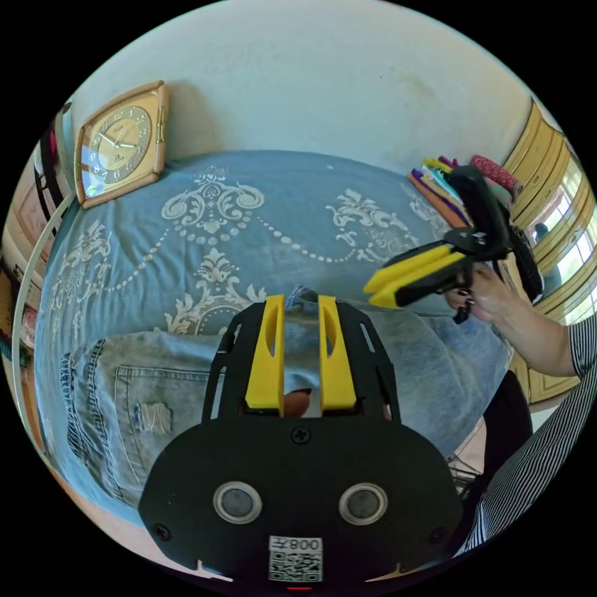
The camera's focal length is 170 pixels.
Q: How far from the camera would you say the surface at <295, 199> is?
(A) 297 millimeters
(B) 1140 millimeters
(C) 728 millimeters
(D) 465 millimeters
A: (D)
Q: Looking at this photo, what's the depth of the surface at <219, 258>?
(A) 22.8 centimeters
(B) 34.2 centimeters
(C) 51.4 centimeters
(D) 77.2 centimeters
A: (B)
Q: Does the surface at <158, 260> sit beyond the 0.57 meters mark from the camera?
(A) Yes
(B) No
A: (B)
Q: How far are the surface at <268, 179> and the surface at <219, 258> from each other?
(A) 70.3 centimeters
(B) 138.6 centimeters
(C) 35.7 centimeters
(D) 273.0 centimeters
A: (C)
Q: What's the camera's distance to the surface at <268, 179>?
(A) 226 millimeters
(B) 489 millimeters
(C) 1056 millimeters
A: (B)
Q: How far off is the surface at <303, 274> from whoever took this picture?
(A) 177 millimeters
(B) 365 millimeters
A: (B)
